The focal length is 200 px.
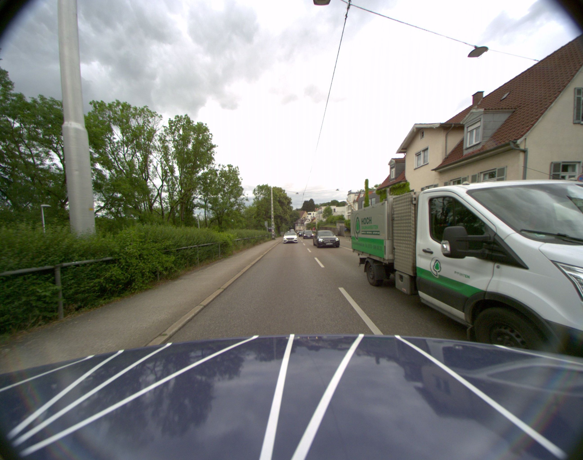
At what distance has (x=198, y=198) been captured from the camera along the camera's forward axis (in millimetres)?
40591

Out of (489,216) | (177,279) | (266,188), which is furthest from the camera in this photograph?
(266,188)

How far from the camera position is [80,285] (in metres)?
3.83

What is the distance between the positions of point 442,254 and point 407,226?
38.1 inches

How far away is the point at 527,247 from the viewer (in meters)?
2.81

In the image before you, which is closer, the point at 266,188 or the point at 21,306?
the point at 21,306

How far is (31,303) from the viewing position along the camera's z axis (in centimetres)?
307

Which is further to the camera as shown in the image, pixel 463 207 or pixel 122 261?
pixel 122 261

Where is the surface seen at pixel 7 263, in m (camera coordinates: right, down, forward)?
(-4.20, 0.46, 3.02)

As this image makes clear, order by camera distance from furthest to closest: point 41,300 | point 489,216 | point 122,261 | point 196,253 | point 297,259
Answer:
point 297,259 → point 196,253 → point 122,261 → point 489,216 → point 41,300

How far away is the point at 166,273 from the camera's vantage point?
638 centimetres

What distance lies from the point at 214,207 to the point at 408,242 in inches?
1602

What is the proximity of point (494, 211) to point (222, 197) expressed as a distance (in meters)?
45.5

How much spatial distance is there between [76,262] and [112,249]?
4.51 feet

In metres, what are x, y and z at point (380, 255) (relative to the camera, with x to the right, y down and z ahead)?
(2.06, 0.54, 4.83)

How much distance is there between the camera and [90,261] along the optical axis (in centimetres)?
410

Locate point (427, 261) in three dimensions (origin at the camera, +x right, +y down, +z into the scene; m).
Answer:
(2.01, 0.43, 3.05)

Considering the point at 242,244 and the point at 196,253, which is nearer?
the point at 196,253

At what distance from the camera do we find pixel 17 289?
9.82 ft

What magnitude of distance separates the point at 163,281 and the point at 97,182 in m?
20.3

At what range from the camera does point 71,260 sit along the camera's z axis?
3.75 m

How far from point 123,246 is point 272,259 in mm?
7665

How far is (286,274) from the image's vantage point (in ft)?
25.6
